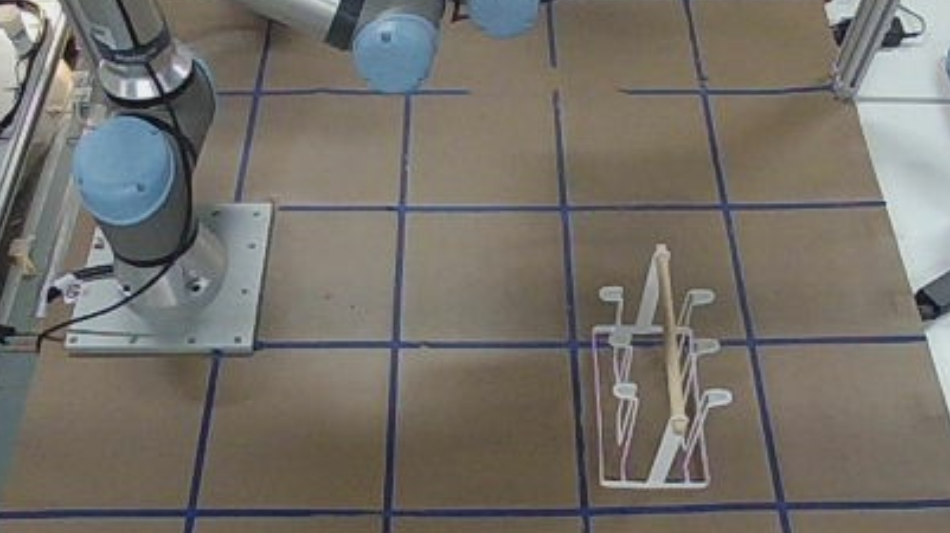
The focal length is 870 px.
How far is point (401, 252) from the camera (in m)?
1.26
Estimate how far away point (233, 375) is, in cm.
115.8
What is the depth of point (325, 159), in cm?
134.8
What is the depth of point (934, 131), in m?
1.47
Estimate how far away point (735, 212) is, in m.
1.29
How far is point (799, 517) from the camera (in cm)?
105.4
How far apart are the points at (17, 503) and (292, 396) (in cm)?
35.2
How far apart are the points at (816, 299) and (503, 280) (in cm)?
43.4
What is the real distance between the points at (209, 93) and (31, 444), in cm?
50.9
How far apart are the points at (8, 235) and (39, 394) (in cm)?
129.5
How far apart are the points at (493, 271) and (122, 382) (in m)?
0.52
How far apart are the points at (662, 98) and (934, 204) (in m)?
0.47
